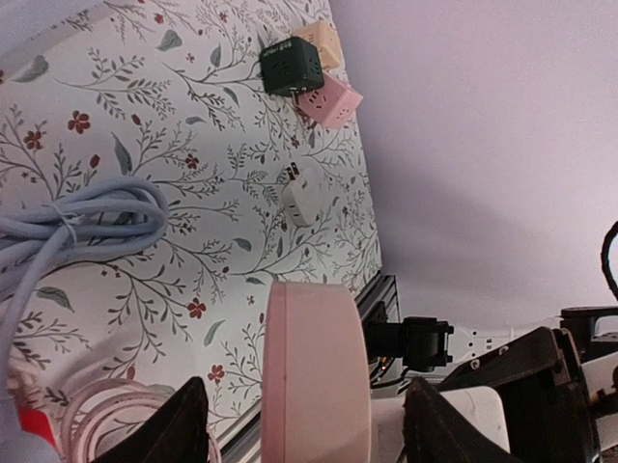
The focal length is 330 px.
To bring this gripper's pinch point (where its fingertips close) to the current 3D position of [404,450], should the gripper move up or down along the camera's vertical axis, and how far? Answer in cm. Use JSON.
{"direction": "down", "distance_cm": 1.9}

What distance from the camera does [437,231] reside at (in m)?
0.675

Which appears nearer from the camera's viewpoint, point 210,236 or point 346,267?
point 210,236

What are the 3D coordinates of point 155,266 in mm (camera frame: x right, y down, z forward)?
(-111, 30, 226)

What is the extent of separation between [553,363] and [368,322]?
1.489 feet

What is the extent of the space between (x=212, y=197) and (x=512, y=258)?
626 mm

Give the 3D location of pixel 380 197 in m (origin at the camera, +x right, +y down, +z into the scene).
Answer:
(0.166, -0.066, 0.714)

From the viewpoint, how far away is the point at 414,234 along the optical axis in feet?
2.295

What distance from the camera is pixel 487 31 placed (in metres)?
0.521

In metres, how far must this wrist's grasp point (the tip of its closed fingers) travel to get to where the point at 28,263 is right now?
0.137

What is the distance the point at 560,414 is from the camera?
109 mm

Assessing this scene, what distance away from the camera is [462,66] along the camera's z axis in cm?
56.7

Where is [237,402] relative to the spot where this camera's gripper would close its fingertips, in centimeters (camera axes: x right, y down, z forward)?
(-6.6, 11.4, 18.4)

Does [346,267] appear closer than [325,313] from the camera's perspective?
No

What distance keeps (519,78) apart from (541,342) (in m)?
0.613

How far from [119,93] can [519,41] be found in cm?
69.5

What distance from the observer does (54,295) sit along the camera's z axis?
15.5 cm

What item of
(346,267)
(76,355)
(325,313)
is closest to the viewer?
(325,313)

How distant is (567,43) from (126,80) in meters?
0.746

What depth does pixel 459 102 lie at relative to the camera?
23.26 inches

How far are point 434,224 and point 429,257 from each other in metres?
0.076

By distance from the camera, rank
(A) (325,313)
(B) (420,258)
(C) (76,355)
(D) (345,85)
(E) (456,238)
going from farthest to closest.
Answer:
(B) (420,258)
(E) (456,238)
(D) (345,85)
(C) (76,355)
(A) (325,313)

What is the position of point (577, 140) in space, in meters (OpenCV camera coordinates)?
(0.547, -0.174, 0.490)

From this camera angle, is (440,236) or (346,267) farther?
(440,236)

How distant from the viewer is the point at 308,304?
0.099 meters

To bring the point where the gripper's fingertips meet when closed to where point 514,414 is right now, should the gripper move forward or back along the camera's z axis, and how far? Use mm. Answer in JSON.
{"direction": "forward", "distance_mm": 45}

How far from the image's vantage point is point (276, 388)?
0.076 metres
